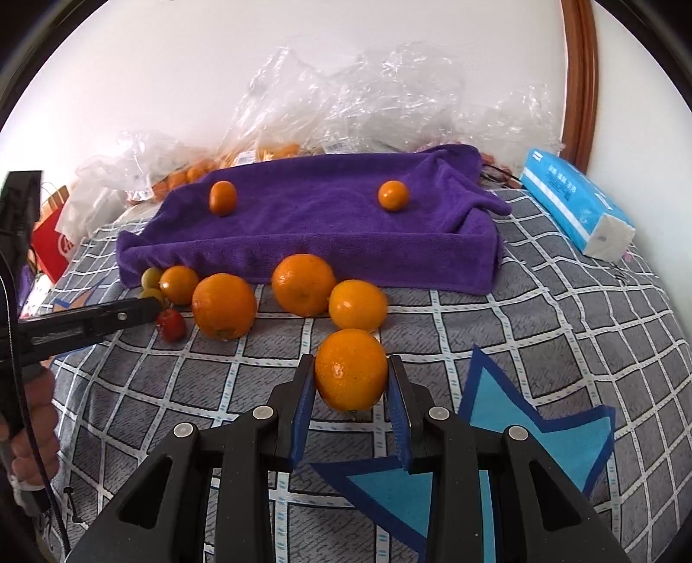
Prompt: Check the photo: how much farther is the surface at (556, 397) than the surface at (426, 441)?
Response: about 4.2 cm

Prompt: Check the photo: how much farther is the surface at (363, 228) than the surface at (362, 270)?
Response: about 5.5 cm

Prompt: Check the photo: how much farther is the surface at (309, 94) than the surface at (358, 453)?
Response: about 23.3 cm

Prompt: Does the surface at (296, 274) sit beyond the 35 cm mark from the camera?
Response: no

